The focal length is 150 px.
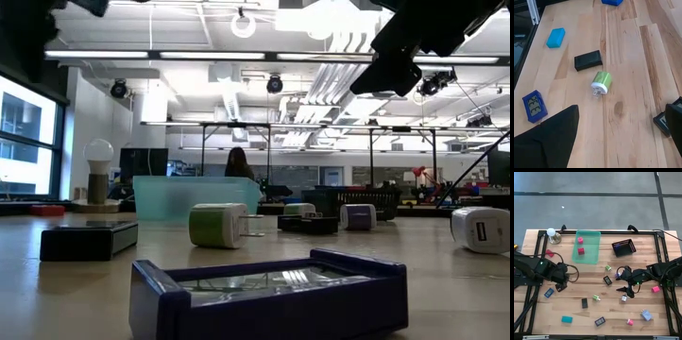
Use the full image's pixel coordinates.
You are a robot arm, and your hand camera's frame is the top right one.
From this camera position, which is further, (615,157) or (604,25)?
(604,25)

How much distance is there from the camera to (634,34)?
1.217 feet

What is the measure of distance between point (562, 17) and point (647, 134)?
0.45 m

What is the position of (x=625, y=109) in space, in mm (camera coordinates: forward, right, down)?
(273, 51, 47)

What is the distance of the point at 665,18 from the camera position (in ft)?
1.22

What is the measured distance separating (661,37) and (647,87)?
14.0 cm

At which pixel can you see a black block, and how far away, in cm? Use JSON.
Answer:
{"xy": [587, 60], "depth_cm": 34.6}

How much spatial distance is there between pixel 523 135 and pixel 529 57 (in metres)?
0.41

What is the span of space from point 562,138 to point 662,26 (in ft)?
1.23

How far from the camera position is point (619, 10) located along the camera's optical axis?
17.47 inches

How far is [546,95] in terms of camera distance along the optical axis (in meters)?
0.34

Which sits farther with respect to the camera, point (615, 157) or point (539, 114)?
point (539, 114)

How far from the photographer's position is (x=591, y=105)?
29.8cm

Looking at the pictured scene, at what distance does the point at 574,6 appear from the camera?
1.703 ft

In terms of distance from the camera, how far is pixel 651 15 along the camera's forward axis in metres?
0.39

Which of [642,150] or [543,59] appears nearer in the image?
[642,150]

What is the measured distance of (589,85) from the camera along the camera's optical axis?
0.33 m

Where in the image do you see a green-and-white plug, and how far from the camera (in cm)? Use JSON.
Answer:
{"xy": [600, 83], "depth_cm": 28.3}

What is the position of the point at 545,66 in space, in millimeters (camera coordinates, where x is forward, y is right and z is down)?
(396, -133, -46)
